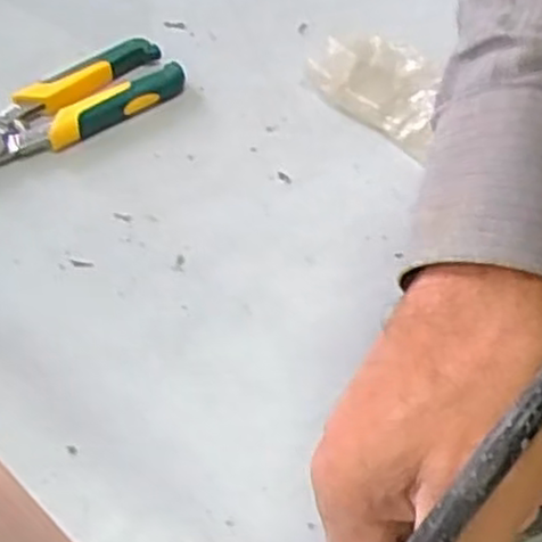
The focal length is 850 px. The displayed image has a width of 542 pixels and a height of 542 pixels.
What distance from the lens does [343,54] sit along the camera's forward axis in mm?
645

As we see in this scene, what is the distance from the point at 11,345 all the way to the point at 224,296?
0.131 m

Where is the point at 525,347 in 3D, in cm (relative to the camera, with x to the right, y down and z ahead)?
(6.9, 2.1, 23.2)

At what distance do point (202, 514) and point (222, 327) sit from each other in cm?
12.0

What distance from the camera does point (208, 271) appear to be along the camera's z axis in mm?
542

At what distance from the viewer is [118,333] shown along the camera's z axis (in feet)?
1.678

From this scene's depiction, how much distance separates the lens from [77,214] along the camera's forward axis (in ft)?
1.842

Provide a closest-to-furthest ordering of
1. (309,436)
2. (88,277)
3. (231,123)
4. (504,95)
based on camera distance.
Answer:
1. (504,95)
2. (309,436)
3. (88,277)
4. (231,123)

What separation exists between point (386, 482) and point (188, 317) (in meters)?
0.293

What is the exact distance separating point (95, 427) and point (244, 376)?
0.296 feet

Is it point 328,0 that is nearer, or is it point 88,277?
point 88,277

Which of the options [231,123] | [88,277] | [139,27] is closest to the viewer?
[88,277]

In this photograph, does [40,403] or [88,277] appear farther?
[88,277]

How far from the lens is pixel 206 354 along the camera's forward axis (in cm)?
50.8

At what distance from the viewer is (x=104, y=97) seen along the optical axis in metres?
0.603

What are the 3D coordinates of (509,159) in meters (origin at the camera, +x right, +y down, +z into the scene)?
(0.070, -0.032, 0.250)

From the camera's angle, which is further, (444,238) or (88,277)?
(88,277)

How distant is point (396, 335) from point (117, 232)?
0.330 metres

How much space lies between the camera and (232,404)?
19.22 inches

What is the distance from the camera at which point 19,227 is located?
21.66 inches

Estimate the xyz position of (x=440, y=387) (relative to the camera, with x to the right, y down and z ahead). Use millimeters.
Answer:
(47, 32, 237)

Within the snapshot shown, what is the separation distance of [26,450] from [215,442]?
102 mm

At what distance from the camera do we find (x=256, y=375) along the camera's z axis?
502mm
